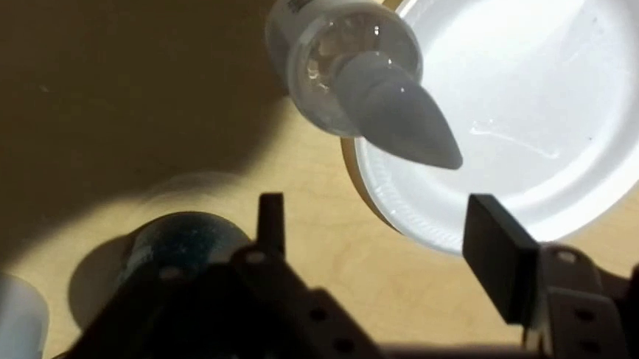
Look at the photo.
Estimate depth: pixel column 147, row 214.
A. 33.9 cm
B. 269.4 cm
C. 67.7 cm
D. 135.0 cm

A.

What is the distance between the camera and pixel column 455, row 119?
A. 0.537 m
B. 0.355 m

B.

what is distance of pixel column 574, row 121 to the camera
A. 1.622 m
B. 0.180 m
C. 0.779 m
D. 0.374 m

D.

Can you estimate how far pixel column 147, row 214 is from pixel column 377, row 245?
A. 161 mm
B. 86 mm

A.

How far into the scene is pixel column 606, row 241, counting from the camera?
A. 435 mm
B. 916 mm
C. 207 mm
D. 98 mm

A.

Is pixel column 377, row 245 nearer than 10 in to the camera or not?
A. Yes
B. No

B.

